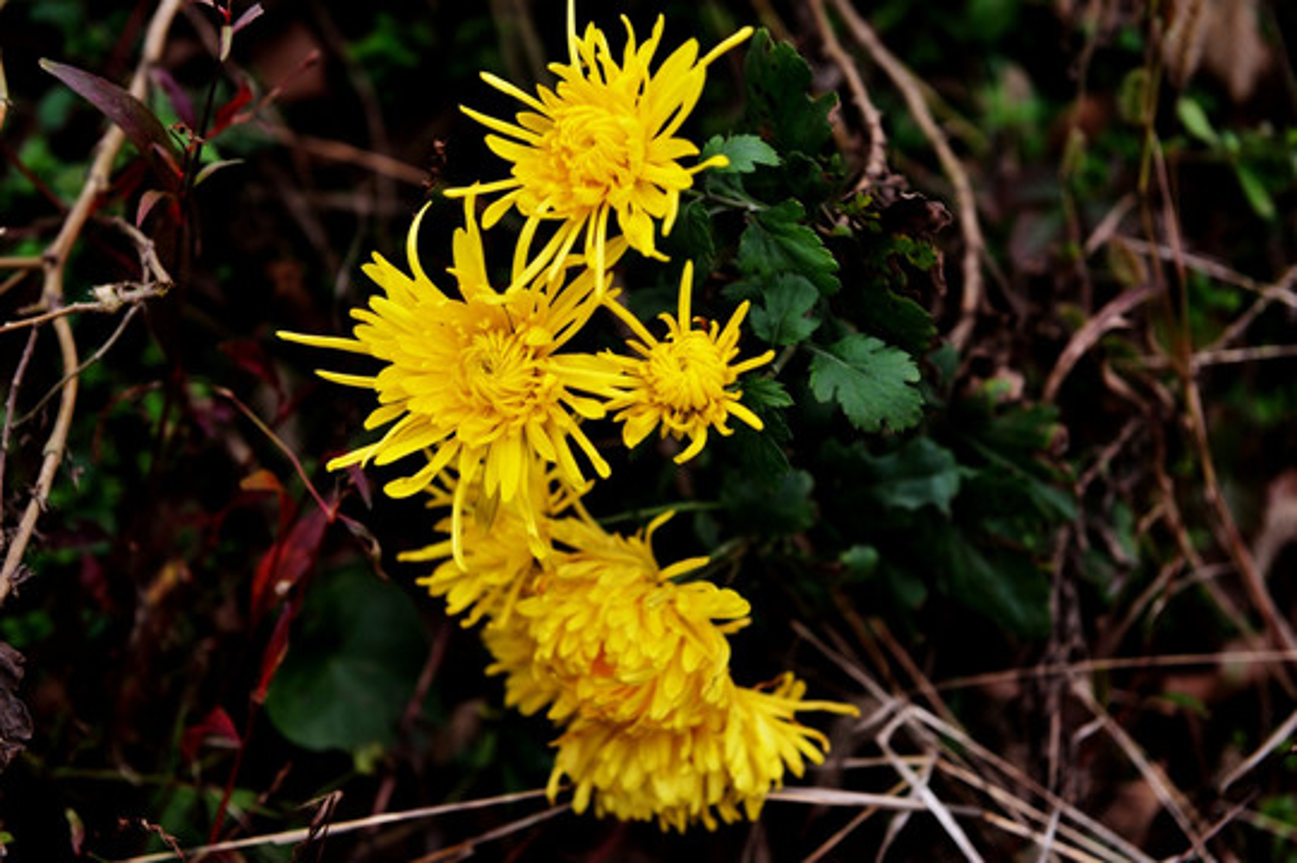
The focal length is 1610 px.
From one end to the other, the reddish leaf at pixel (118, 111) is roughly 3.5 cm.
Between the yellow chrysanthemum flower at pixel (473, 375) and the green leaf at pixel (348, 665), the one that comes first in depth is the yellow chrysanthemum flower.
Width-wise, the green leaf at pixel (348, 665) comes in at 3.6 cm.
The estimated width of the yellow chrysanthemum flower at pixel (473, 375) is 7.0 cm.
